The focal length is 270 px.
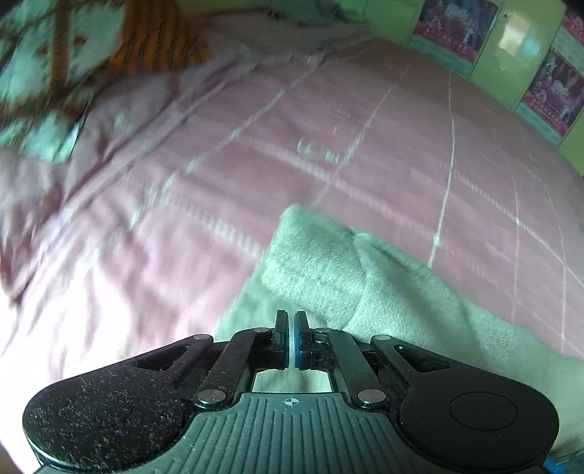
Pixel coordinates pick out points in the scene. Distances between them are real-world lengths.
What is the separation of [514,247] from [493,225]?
5.1 centimetres

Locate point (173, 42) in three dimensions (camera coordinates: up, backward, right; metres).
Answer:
(0.371, -0.338, -0.208)

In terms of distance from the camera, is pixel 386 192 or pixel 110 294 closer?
pixel 110 294

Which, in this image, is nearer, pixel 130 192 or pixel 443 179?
pixel 130 192

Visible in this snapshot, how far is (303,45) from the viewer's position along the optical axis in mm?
534

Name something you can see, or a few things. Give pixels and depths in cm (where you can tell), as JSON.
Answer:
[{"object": "grey pants", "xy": [329, 270]}, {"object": "pink bedsheet", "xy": [256, 146], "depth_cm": 34.1}]

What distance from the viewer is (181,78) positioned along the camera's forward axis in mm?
372

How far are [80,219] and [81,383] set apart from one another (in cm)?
27.2

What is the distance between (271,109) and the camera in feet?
1.259

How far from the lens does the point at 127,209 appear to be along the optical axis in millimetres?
259

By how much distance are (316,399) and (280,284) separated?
0.162 meters

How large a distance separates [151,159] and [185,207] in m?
0.105

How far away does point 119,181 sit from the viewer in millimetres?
278

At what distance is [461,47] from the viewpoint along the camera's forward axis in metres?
0.983

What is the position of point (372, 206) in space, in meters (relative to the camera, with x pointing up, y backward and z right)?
(0.057, -0.314, 0.096)

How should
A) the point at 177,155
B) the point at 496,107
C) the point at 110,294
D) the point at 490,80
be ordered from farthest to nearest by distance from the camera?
1. the point at 490,80
2. the point at 496,107
3. the point at 177,155
4. the point at 110,294

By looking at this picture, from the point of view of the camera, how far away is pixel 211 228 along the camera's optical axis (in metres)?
0.263

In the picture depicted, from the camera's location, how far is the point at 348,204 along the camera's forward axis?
12.29 inches
